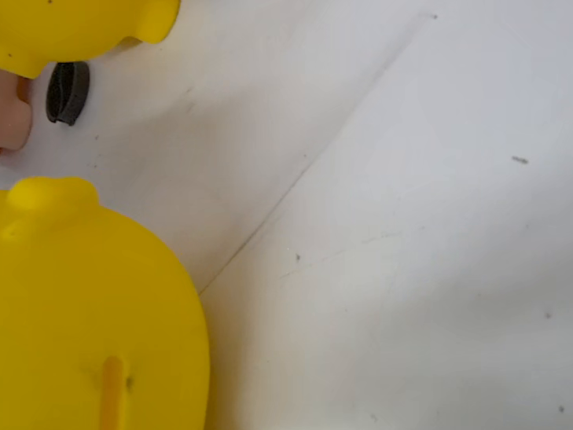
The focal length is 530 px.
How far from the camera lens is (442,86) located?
13.4 cm

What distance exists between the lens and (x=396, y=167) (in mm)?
141

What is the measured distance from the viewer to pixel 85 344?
0.431ft

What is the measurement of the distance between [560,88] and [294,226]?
8.7 cm

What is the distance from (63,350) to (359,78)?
10.1 cm

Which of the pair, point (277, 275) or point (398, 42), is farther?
point (277, 275)

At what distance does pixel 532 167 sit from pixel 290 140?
84mm

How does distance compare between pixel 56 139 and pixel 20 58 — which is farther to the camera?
pixel 56 139

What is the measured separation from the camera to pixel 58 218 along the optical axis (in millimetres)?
138

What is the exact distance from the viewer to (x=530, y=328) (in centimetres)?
10.6

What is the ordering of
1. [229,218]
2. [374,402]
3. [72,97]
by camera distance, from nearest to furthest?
1. [374,402]
2. [229,218]
3. [72,97]

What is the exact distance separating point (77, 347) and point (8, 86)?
265 millimetres

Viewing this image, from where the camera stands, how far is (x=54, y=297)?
131mm

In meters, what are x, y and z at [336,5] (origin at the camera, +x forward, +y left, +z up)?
(0.169, -0.017, 0.061)

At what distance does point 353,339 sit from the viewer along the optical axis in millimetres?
143

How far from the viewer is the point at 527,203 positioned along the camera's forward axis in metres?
0.11

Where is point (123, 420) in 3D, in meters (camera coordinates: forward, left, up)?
(0.131, 0.037, -0.045)

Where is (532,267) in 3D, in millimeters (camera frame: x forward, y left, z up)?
(108, -54, -11)

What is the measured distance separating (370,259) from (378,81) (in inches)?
1.88

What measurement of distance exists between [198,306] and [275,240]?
31 mm

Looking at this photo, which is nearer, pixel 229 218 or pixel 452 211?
pixel 452 211

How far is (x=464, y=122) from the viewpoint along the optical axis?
0.13 metres

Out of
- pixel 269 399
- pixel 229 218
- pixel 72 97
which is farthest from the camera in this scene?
pixel 72 97
